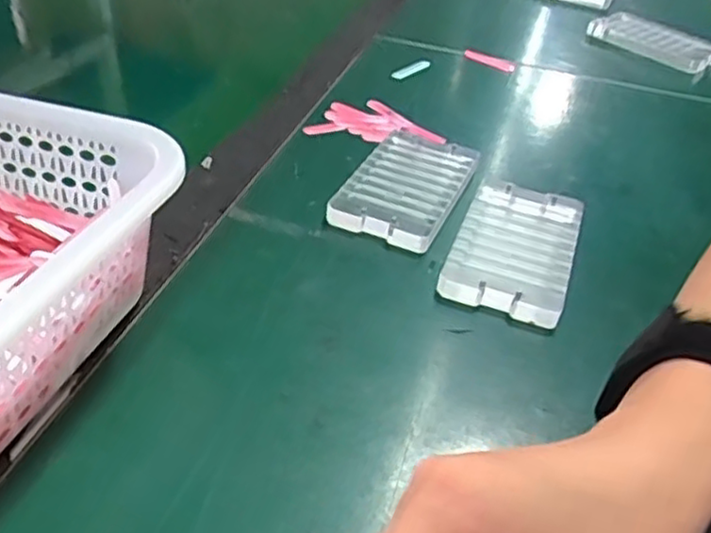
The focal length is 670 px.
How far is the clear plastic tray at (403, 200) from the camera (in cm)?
44.4
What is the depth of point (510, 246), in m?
0.395
